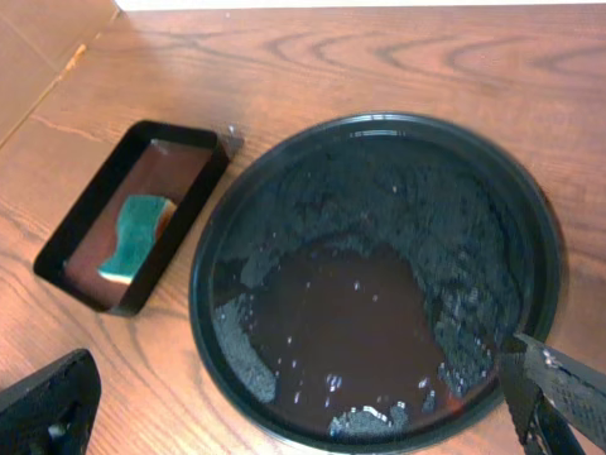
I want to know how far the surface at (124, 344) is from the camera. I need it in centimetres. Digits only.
47.1
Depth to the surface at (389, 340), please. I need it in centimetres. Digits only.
37.2
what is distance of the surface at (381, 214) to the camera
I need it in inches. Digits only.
17.2
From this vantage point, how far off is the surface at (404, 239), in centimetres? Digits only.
41.5
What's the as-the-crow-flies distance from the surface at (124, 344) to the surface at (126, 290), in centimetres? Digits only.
6.6
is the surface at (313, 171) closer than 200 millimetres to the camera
No
